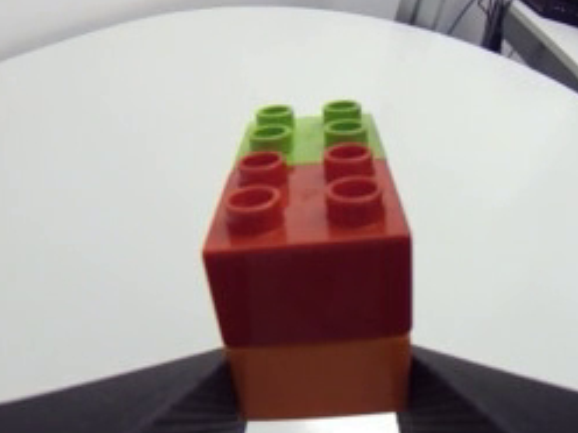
Prompt: For this image, determine the depth of pixel [145, 40]. In cm, please. Number only.
Response: 61.4

Prompt: Does the camera see pixel [369, 320] from a shorter distance than pixel [381, 91]?
Response: Yes

Prompt: Work out how much farther pixel [75, 282] lies from the camera than pixel [308, 268] does. In cm, please. Number only.
Response: 25.6

Prompt: Which lies at a shorter distance from the camera: pixel [8, 12] or pixel [485, 12]?
Response: pixel [8, 12]

